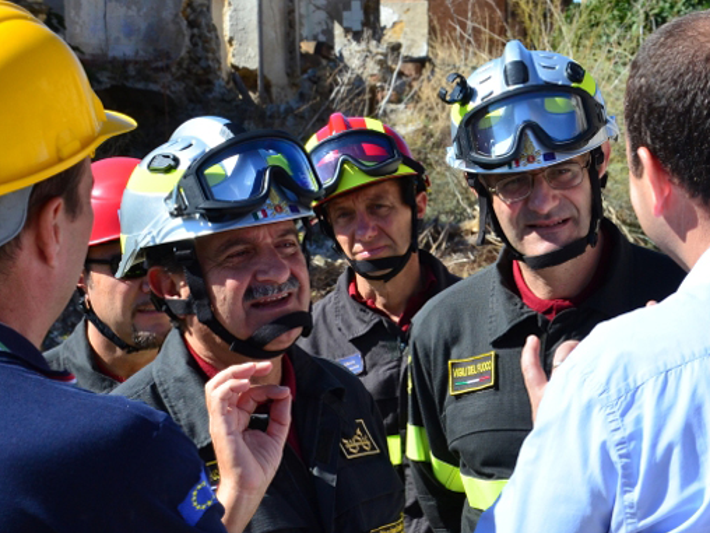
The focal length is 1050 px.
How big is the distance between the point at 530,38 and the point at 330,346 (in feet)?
30.1

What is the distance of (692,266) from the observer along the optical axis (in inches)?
70.7

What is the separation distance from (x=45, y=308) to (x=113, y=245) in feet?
6.74

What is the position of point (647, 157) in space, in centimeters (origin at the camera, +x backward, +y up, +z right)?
(-178, 18, 49)

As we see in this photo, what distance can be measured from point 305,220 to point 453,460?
95 centimetres

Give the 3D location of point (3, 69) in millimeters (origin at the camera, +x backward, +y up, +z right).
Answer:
(-1688, 312, -558)

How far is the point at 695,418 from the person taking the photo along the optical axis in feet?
5.20

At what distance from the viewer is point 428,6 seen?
24.2 metres

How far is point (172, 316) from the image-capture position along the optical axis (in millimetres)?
2741

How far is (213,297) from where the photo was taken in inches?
106

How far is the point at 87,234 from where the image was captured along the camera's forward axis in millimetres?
1791

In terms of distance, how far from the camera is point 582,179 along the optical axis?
3358mm

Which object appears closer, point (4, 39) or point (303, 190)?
point (4, 39)

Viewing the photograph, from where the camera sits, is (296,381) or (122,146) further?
(122,146)

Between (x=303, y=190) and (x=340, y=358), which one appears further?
(x=340, y=358)

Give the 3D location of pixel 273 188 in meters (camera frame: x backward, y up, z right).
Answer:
(-2.73, 0.20, -0.21)

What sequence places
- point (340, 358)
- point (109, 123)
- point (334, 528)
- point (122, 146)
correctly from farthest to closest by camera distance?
point (122, 146), point (340, 358), point (334, 528), point (109, 123)

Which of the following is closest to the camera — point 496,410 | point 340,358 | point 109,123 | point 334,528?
point 109,123

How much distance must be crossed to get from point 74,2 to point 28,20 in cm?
1196

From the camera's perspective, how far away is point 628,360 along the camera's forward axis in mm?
1643

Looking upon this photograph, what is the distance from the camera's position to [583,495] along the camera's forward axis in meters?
1.65

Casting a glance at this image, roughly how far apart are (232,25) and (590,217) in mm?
14089

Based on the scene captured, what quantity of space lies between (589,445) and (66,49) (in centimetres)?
110
